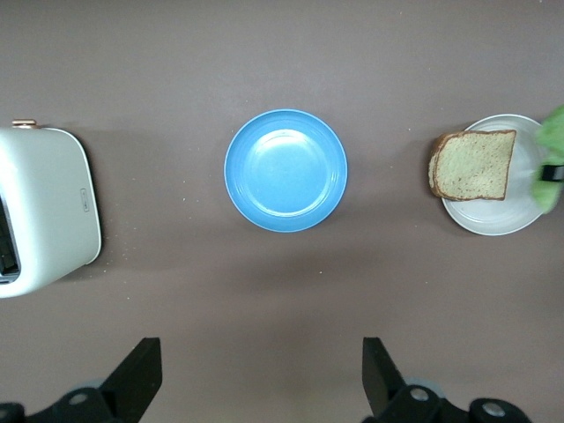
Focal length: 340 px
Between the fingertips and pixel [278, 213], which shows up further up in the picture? Pixel [278, 213]
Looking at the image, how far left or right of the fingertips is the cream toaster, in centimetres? Left 31.1cm
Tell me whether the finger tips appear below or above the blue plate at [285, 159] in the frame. Below
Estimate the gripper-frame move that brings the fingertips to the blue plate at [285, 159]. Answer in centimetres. Right 1.0cm / up 12.0cm / forward 41.4cm
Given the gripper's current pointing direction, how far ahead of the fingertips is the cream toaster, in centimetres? 29.9cm
